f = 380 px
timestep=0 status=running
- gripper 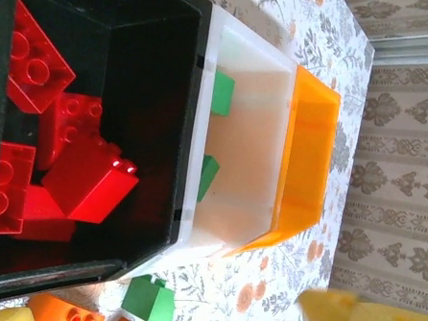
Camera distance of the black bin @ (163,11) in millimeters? 210
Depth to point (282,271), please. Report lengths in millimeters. 556
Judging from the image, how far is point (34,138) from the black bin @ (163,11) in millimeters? 105
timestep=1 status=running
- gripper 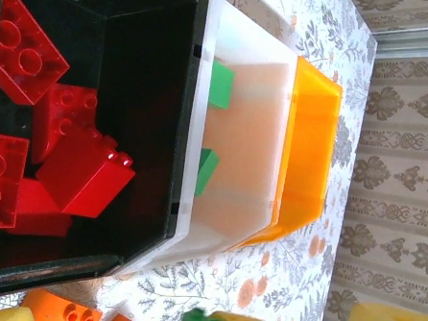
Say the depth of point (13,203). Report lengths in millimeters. 190
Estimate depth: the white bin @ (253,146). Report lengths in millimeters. 319
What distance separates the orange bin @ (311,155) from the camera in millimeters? 411
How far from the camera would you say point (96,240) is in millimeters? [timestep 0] 237
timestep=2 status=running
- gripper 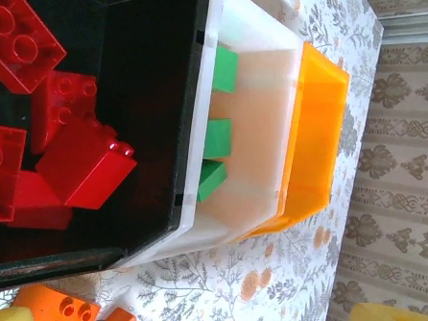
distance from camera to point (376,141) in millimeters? 778
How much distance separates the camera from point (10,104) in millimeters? 199
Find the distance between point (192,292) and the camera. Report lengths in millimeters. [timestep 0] 374
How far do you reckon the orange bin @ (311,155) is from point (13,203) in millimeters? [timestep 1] 306
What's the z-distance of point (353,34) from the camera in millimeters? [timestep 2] 623
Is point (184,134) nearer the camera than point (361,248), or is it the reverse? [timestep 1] point (184,134)
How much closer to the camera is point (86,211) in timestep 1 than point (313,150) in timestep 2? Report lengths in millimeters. 190
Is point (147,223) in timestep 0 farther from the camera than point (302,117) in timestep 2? Nope.
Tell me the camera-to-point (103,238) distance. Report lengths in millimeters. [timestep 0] 236
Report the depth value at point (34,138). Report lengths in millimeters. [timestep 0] 217
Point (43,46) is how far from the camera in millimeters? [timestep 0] 195
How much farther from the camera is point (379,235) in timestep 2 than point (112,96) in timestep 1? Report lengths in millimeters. 521
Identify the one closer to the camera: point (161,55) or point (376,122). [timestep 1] point (161,55)
